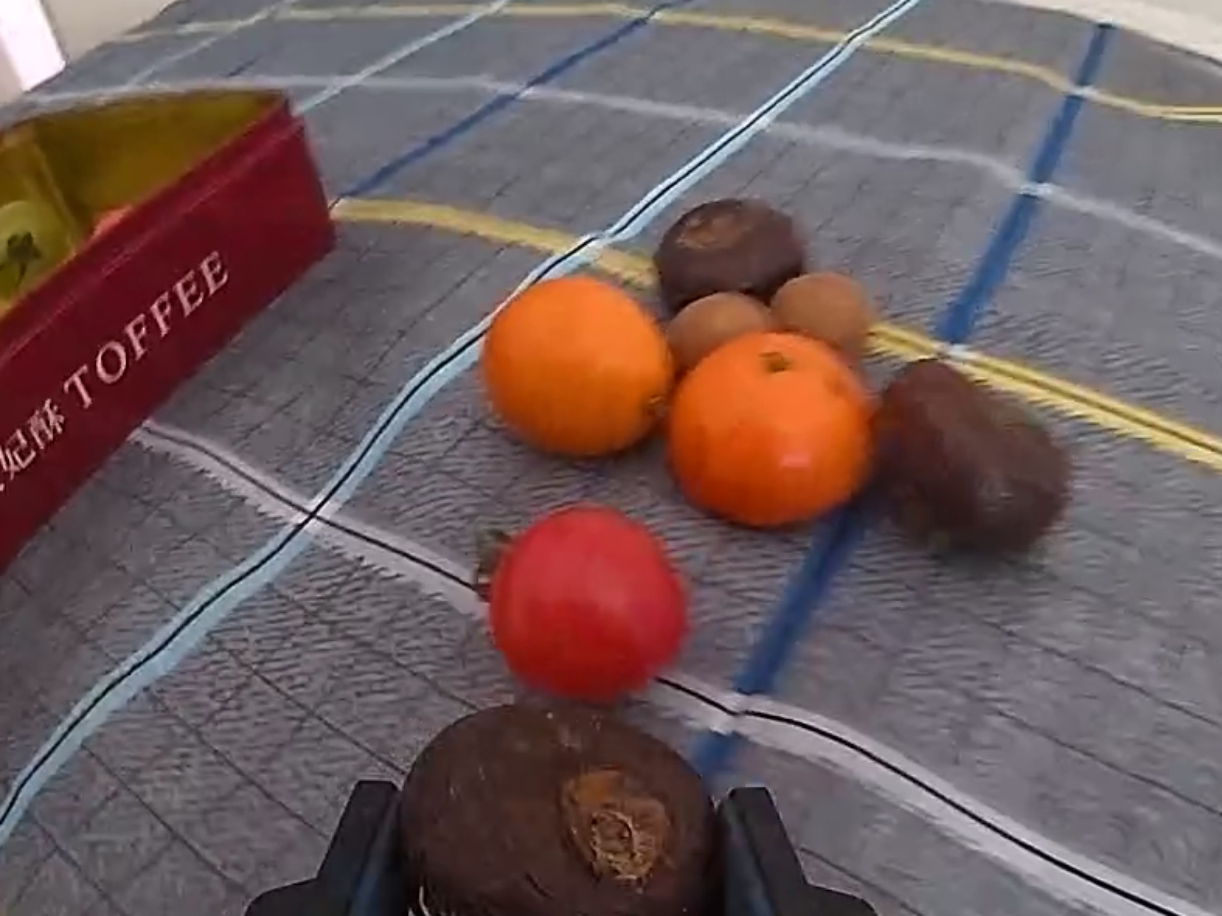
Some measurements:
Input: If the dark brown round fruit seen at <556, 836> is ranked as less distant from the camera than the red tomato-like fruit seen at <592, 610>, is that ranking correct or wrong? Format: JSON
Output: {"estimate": "correct"}
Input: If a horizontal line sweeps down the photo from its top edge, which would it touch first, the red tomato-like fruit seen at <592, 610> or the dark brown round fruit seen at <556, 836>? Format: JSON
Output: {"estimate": "the red tomato-like fruit"}
